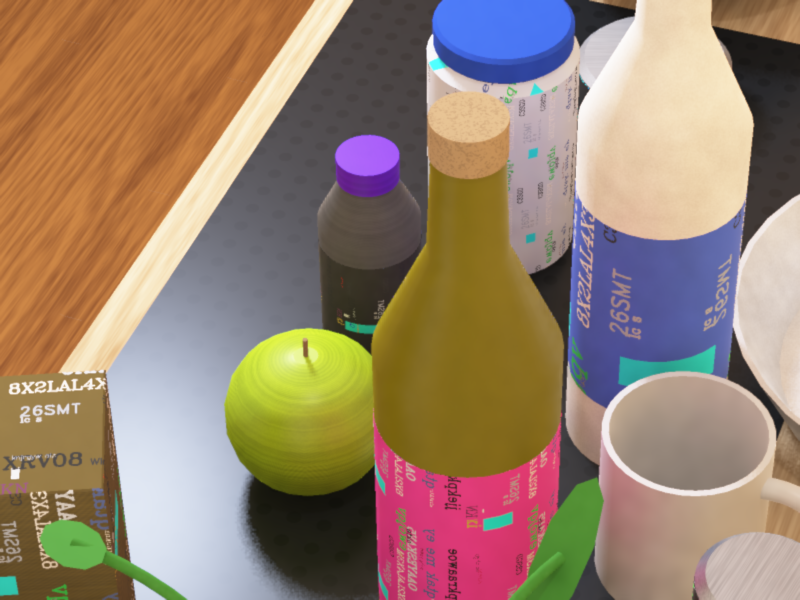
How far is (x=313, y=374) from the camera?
1.15 meters

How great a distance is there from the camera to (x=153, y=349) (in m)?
1.26

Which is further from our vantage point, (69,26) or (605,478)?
(69,26)

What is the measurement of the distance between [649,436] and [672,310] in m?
0.06

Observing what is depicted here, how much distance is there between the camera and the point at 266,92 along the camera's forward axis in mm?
1416

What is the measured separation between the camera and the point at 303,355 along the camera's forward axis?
1.15 metres

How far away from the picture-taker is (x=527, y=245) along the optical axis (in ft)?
4.19

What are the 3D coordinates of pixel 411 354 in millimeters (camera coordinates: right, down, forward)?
(4, 21, 966)

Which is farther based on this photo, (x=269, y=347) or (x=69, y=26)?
(x=69, y=26)

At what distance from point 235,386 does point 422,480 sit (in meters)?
0.19

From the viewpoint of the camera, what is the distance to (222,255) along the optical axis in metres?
1.31

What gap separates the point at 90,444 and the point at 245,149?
1.353 ft

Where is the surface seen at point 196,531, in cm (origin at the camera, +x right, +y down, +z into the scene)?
(-9.5, 10.8, 117.2)

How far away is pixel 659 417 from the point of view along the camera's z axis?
114.0 centimetres

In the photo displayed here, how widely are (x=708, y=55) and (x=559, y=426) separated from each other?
6.81 inches

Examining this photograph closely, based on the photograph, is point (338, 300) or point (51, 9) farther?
point (51, 9)

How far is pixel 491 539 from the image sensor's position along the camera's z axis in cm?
101.6
